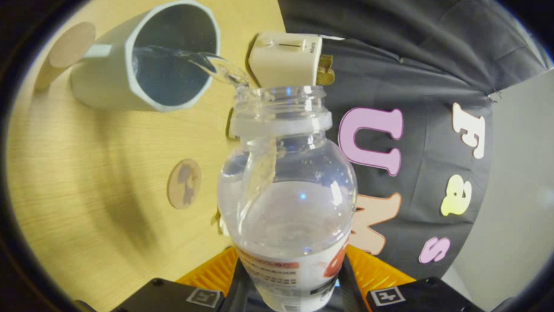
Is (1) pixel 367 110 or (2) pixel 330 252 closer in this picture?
(2) pixel 330 252

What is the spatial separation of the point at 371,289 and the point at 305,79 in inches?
17.43

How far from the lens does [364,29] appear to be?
2.107 feet

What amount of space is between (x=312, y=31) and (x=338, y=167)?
0.968 meters

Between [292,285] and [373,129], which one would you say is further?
[373,129]

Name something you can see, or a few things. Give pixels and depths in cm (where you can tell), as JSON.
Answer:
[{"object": "black cloth", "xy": [419, 21]}, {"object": "clear stream", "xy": [204, 60]}, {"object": "bottle", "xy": [289, 207], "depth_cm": 7.6}, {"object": "cream adapter", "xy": [286, 58], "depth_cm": 36.4}, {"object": "wooden table", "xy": [90, 195]}, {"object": "cup", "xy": [147, 57]}]

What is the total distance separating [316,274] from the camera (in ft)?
0.265

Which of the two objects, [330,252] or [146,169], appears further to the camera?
[146,169]

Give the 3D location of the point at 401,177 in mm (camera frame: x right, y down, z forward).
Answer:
(545, 103, 734)

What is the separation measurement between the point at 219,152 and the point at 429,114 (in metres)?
0.957

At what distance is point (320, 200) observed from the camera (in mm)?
76

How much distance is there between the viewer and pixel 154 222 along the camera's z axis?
199 millimetres

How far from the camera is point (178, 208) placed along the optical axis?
255mm

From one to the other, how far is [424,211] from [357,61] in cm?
88.9

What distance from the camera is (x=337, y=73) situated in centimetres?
79.9

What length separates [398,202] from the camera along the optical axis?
28.65 inches

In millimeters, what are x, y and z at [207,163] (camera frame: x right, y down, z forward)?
(-123, 13, 335)

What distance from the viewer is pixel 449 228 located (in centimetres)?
67.1
